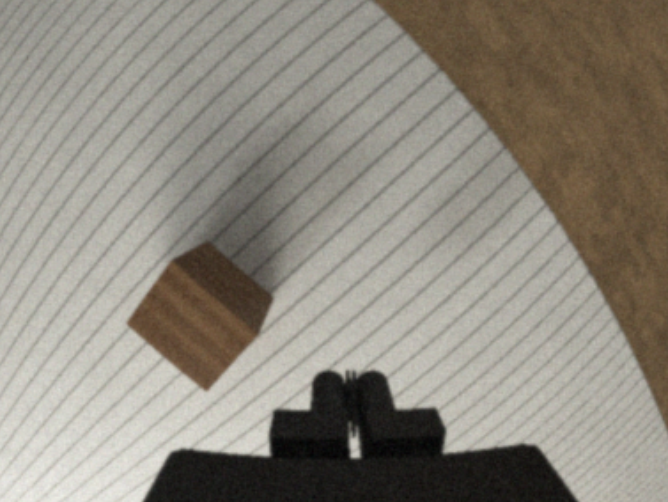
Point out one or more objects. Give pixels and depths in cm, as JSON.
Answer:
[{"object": "block", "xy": [201, 314], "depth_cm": 15.3}]

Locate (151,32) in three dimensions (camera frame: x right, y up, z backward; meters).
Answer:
(-0.096, 0.116, -0.179)

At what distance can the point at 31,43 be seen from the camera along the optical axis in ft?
0.577

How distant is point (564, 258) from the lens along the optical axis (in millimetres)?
204

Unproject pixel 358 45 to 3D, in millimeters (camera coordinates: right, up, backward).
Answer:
(13, 102, -184)

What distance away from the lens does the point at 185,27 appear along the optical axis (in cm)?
18.0

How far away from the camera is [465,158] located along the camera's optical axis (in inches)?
7.65

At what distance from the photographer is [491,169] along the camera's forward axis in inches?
7.69

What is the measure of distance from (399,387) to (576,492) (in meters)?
0.189

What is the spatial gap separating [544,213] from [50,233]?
10.98 inches

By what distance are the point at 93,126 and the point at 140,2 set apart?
74mm

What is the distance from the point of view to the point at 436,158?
0.194m

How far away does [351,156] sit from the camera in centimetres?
19.3

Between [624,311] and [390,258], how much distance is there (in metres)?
1.154

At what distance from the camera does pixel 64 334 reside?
8.16 inches
